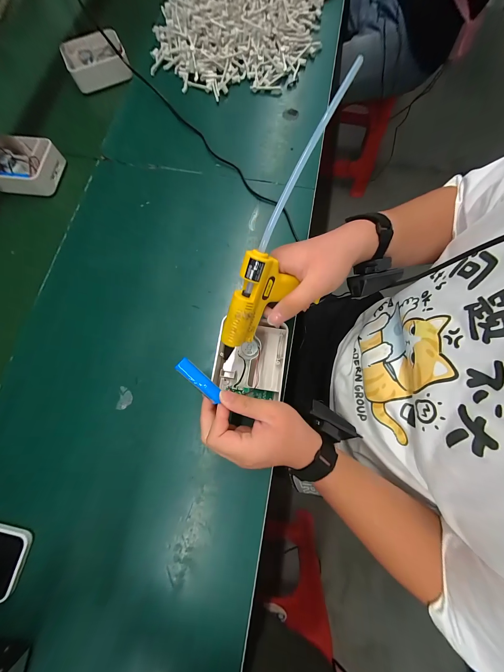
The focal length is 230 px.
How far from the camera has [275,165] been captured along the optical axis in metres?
0.46

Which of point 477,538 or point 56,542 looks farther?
point 56,542

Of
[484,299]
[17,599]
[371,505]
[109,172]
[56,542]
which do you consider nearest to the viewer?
[484,299]

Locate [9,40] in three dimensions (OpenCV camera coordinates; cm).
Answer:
(-66.9, -81.2, 63.8)

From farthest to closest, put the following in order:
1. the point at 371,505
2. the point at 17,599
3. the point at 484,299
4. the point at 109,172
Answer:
1. the point at 109,172
2. the point at 17,599
3. the point at 371,505
4. the point at 484,299

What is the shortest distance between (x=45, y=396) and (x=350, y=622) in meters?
1.45

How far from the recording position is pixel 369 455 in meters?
0.40

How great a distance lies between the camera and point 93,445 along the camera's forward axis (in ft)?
1.45

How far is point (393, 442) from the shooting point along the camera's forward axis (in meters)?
0.34

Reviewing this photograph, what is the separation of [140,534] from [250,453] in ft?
1.28

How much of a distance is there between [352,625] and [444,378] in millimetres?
1372

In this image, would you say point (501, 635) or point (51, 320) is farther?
point (51, 320)

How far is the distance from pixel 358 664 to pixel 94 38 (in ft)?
6.79

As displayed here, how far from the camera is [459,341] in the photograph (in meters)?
0.24

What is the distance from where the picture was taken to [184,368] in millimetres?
268

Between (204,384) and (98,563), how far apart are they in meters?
0.42

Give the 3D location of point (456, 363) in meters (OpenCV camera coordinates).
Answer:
(0.213, 0.029, 0.241)

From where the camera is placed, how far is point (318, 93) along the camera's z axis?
51.5 cm

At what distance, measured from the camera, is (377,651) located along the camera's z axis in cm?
92.4

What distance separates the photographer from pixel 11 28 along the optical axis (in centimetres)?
63.5

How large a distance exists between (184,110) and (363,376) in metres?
0.65

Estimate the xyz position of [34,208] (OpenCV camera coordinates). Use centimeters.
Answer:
(-42.6, -25.0, 45.4)
